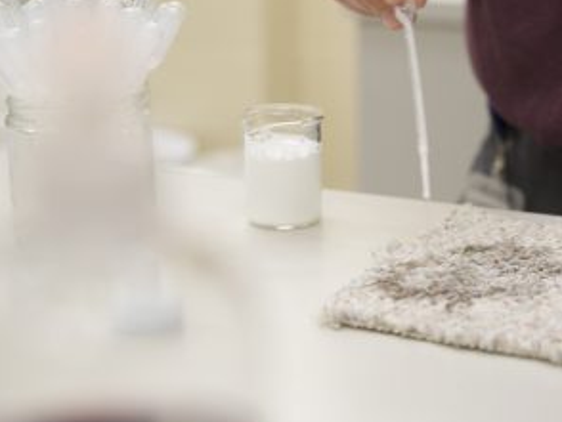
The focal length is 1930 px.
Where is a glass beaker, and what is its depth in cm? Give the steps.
Location: (283, 165)
Edge pixels: (281, 104), (283, 228)
Span in the image = √((283 - 281)² + (228 - 104)²) = 124 px
Actual span ≈ 7.0 cm
Distance = focal length · actual span / span in the image = 1930 · 7.0 / 124 = 109.0 cm
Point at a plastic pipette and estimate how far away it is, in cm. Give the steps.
Location: (415, 94)
Edge pixels: (406, 2), (429, 197)
Span in the image = √((429 - 406)² + (197 - 2)²) = 196 px
Actual span ≈ 11.5 cm
Distance = focal length · actual span / span in the image = 1930 · 11.5 / 196 = 113.2 cm
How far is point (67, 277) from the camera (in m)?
0.717
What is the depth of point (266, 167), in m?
1.082
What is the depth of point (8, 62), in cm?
102.4
